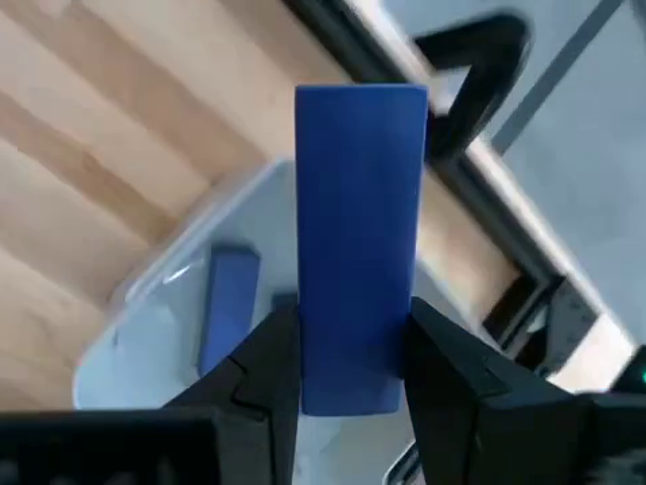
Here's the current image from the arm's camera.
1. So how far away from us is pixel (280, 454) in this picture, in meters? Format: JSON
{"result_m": 0.071}
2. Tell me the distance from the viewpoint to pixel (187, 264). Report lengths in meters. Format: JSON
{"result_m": 0.241}
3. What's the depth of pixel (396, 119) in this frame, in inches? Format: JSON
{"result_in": 3.3}
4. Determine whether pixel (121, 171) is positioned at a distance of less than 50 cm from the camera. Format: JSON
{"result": true}
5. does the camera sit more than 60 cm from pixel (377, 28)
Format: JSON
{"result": false}
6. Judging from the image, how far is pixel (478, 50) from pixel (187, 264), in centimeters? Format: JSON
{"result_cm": 21.6}
